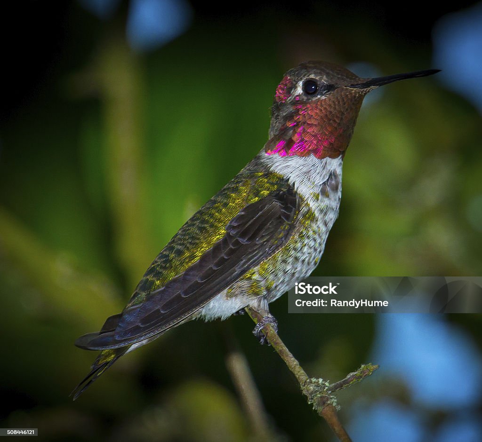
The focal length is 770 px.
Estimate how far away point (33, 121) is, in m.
0.21
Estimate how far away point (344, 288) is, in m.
0.19
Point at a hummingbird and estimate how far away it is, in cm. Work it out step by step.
Location: (252, 220)
Edge pixels: (75, 396), (428, 69)
Size in the image = √((428 - 75)² + (396 - 69)²) = 481 px
Real size ≈ 10.0 cm
Distance from the camera = focal length · real size / size in the image = 770 · 10.0 / 481 = 16.0 cm
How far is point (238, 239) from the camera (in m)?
0.16
